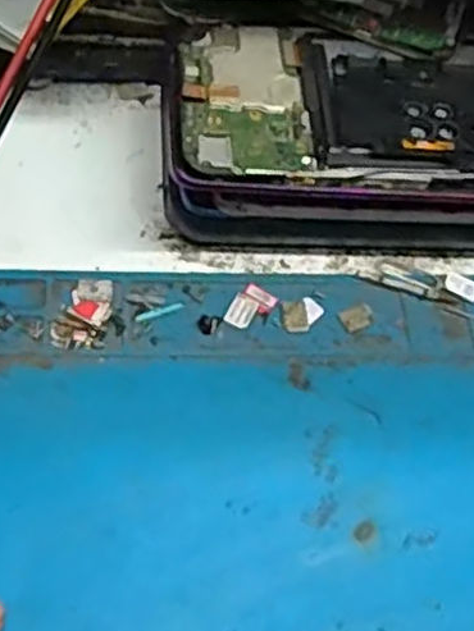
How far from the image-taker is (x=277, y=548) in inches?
11.11

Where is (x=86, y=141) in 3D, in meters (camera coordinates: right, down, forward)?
(-0.062, -0.071, 0.347)

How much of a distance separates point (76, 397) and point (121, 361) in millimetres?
20

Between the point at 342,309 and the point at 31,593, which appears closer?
the point at 31,593

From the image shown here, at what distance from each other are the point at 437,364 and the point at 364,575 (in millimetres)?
80

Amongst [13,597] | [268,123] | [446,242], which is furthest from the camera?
[446,242]

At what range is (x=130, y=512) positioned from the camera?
28.0 cm

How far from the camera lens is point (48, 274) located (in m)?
0.31

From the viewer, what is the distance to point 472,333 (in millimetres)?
329

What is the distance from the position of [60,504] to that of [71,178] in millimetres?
128

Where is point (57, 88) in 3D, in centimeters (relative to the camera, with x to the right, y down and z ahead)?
(-7.6, -9.6, 35.6)

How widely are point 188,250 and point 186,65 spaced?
0.07 metres

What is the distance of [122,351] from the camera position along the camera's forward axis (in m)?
0.30

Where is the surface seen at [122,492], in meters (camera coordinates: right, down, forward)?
(-0.037, 0.055, 0.282)

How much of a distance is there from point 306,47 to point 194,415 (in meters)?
0.14

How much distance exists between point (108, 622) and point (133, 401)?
6.9 centimetres

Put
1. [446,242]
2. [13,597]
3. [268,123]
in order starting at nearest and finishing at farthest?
[13,597], [268,123], [446,242]

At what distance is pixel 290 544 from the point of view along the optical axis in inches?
11.16

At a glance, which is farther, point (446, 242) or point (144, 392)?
point (446, 242)

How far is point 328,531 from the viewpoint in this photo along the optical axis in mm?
287

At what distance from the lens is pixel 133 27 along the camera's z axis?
34.3 centimetres

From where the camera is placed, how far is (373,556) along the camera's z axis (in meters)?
0.29

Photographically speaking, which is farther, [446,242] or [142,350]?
[446,242]
